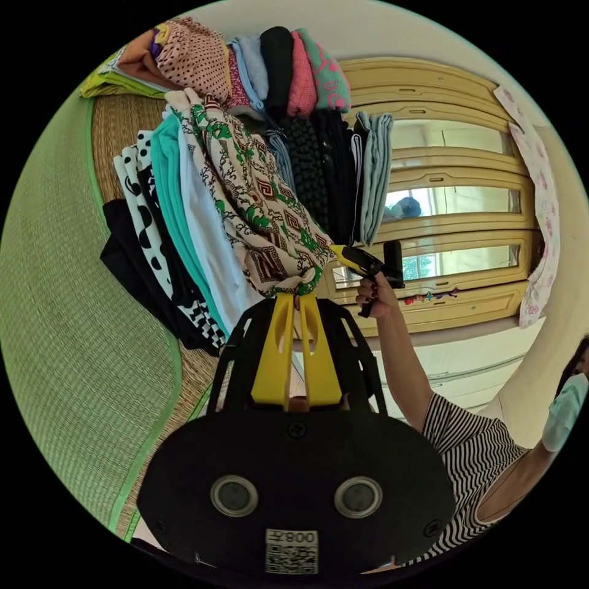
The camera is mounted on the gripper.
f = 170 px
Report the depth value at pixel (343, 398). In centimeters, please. Looks like 6.2 cm.
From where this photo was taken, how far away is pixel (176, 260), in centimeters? The camera is 21.0 cm from pixel (176, 260).
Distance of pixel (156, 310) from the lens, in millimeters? Close to 207 mm.
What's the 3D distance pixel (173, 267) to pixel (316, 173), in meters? Looks like 0.452 m.
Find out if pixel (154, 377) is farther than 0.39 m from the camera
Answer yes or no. no
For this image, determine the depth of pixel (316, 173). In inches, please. It's about 16.7 in away.
